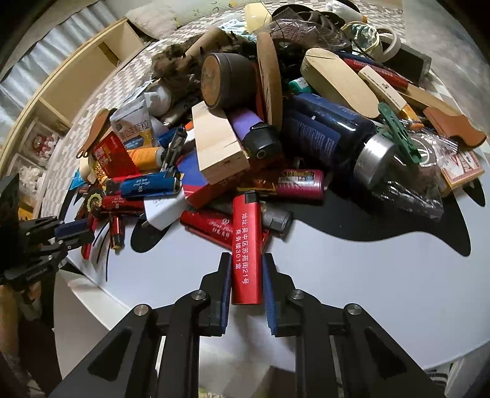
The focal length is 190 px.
**Question:** Measuring distance in pixels from the image's bottom edge, which of the red lighter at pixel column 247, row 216 or the green clothespin is closer?
**Answer:** the red lighter

**Question:** Dragging the mouse pointer from the red lighter to the green clothespin in this image, which way would it move, right or left?
**Answer:** right

**Question:** Would the green clothespin get closer to the centre if the camera's view shifted left?
**Answer:** no

